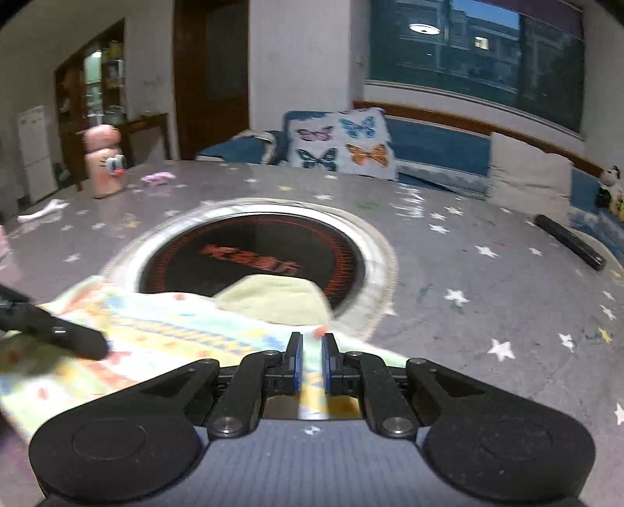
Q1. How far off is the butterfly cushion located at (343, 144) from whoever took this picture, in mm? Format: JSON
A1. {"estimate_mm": 1497}

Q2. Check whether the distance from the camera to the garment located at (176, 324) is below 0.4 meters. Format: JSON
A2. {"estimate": true}

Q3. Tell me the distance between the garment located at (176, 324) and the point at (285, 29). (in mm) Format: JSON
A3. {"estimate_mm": 2225}

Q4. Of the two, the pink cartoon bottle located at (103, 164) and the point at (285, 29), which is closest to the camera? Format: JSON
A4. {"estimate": "pink cartoon bottle located at (103, 164)"}

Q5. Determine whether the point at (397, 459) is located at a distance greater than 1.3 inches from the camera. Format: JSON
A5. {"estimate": true}

